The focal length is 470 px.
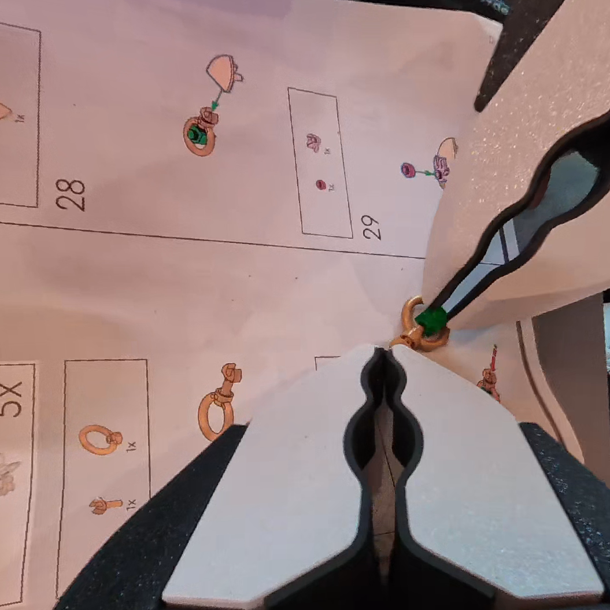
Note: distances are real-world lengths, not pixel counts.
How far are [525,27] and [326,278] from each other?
0.083 m

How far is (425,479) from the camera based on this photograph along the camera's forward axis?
76 mm

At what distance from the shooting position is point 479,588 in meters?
0.056

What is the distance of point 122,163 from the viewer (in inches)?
5.92

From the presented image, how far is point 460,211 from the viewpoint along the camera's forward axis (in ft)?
0.436

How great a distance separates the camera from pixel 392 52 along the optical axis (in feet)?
0.628

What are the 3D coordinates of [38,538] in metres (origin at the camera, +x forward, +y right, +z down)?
(0.108, -0.058, 0.054)

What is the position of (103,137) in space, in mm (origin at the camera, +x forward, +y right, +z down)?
(152, -53, -44)

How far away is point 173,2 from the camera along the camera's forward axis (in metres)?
0.177

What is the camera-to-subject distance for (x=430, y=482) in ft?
0.247

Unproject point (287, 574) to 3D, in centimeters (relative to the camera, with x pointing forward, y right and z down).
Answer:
(6.3, -0.2, 3.9)

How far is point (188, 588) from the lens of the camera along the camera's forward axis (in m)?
0.064

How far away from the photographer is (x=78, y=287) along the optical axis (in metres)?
0.133
